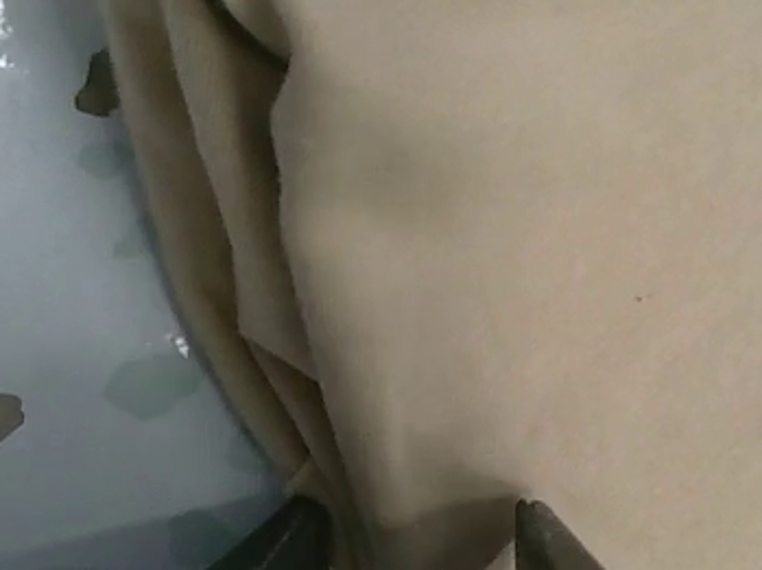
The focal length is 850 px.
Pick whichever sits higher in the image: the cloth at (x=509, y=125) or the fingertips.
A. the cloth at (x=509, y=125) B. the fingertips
A.
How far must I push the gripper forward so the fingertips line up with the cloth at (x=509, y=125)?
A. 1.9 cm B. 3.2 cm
B.
